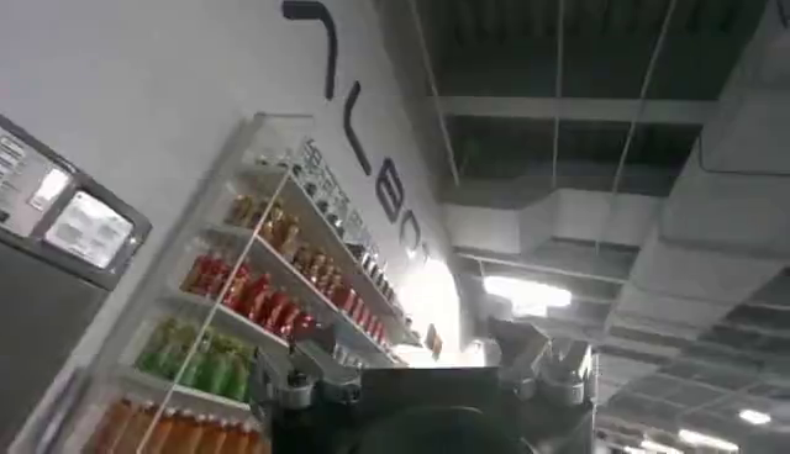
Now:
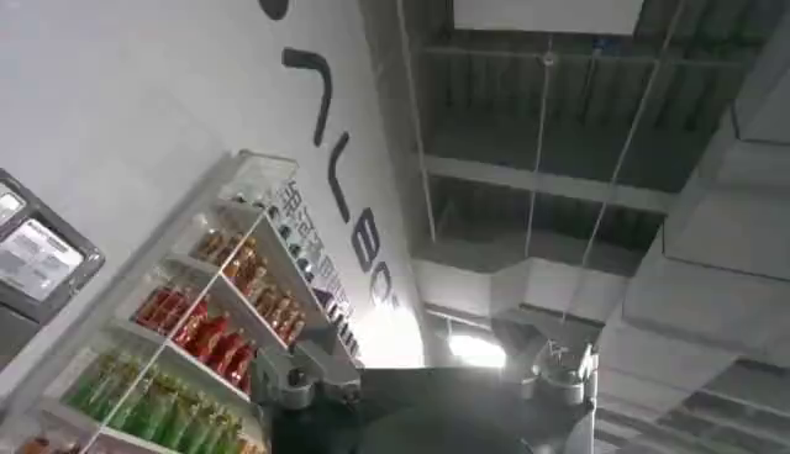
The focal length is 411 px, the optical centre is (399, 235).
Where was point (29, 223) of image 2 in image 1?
[78, 196]
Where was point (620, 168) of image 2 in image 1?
[649, 82]
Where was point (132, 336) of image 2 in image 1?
[185, 303]
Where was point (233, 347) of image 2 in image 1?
[278, 304]
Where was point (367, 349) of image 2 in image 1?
[403, 297]
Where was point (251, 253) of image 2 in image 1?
[281, 213]
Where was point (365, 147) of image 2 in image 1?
[378, 95]
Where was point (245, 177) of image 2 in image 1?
[264, 139]
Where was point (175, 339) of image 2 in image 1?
[224, 302]
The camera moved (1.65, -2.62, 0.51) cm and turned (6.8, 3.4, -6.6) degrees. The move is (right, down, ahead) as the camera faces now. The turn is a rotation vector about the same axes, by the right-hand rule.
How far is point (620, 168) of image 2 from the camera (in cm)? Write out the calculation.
Match in image 1: (649, 82)
Lens distortion: small
Corrected for the turn = (649, 82) rotated by (-6.8, -3.4, 6.6) degrees = (622, 165)
Parallax in y = 165 - 168 = -3 px, too small to triangulate
Depth ~ 269.9 cm
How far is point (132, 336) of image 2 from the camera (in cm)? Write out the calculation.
Match in image 1: (185, 303)
Lens distortion: small
Corrected for the turn = (185, 303) rotated by (-6.8, -3.4, 6.6) degrees = (138, 329)
Parallax in y = 329 - 336 = -7 px, too small to triangulate
Depth ~ 135.1 cm
